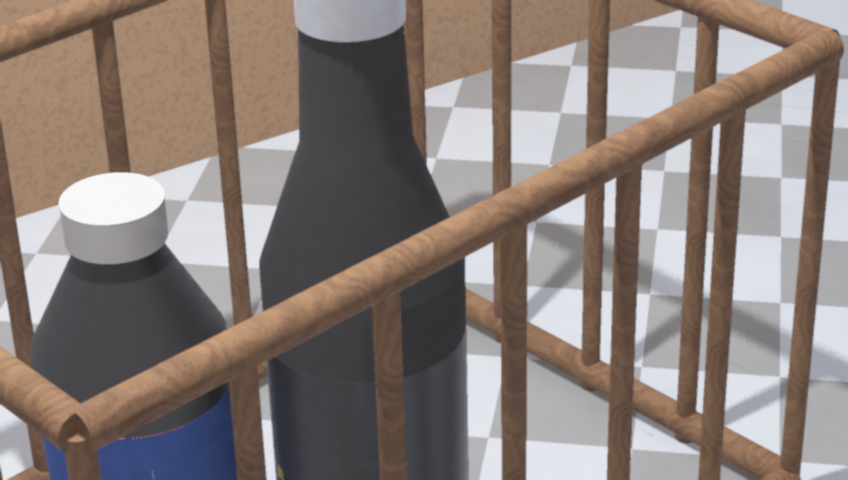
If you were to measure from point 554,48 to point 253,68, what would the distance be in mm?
180

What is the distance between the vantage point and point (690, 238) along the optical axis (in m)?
0.658

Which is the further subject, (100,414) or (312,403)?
(312,403)

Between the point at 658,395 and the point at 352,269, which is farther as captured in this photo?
the point at 658,395

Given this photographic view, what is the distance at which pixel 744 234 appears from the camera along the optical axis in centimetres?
82.9

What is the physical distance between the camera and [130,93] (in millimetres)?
862

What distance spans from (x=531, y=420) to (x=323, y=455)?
174 millimetres

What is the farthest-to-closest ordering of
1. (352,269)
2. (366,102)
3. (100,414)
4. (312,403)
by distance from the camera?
1. (312,403)
2. (366,102)
3. (352,269)
4. (100,414)

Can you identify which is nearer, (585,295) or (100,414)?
(100,414)

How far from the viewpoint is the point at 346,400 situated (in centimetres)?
54.4

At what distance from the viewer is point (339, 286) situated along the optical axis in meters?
0.465

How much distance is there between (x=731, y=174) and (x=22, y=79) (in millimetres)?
375

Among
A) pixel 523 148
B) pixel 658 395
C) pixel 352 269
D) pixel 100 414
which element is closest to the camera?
pixel 100 414

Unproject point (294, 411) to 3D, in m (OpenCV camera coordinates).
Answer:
(-0.038, 0.050, 0.556)

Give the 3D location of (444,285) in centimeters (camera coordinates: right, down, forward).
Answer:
(0.6, 1.3, 53.9)

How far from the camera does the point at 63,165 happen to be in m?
0.859

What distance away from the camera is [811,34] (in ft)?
1.918

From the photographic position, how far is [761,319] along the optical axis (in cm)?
77.2

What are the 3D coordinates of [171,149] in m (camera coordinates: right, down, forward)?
(-0.117, -0.042, 0.888)

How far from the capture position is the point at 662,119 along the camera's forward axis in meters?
0.536

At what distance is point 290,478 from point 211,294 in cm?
23.6

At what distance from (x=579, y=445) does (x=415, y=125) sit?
14.3 centimetres
